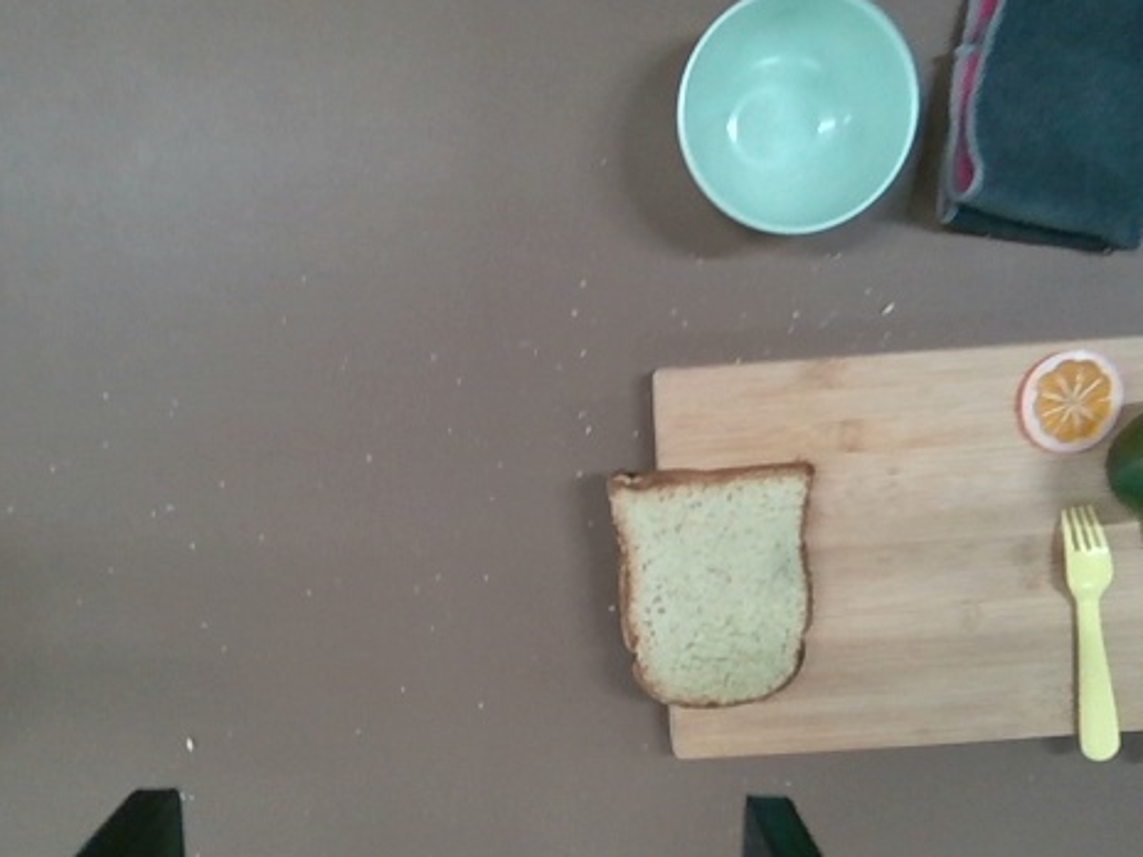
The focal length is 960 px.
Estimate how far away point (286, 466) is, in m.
0.571
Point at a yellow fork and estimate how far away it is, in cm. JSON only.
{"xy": [1090, 567], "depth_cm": 54.1}
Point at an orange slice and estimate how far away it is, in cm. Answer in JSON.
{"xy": [1067, 400], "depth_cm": 53.1}
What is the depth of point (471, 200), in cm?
53.9
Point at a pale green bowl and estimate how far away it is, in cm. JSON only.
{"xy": [801, 80], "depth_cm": 50.2}
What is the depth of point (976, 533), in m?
0.551
